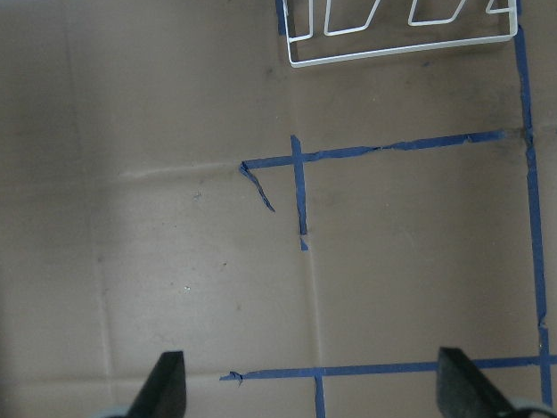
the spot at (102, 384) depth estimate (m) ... 0.499
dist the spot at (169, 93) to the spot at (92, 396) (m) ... 0.374
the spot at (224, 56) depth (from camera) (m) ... 0.459
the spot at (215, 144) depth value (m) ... 0.466
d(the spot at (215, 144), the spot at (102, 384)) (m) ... 0.319
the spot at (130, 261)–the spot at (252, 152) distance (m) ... 0.192
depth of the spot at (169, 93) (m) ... 0.469
